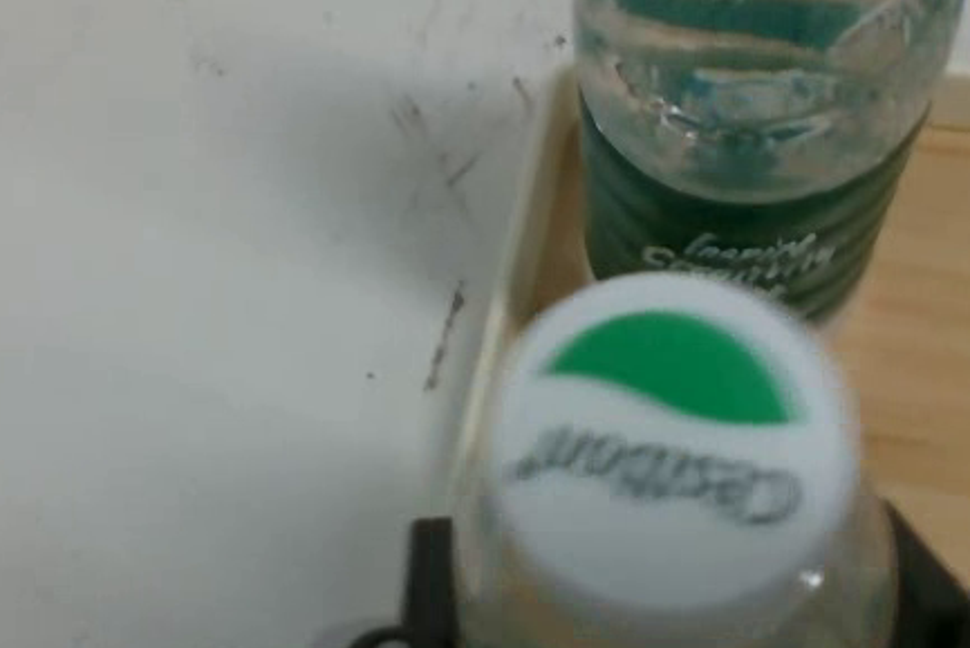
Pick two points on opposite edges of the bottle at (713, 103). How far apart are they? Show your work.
Physical span ≈ 5.4 cm
Edges: (583, 103), (928, 103)
Span in pixels = 928 - 583 = 345 px
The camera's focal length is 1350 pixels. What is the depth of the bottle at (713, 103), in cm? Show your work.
Depth = focal length * physical span / span in pixels = 1350 * 5.4 / 345 = 21.1 cm
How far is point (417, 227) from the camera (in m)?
0.335
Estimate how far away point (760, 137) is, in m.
0.210
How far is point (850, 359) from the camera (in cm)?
29.9
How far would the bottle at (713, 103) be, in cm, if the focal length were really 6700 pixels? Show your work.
Depth = focal length * physical span / span in pixels = 6700 * 5.4 / 345 = 104.9 cm
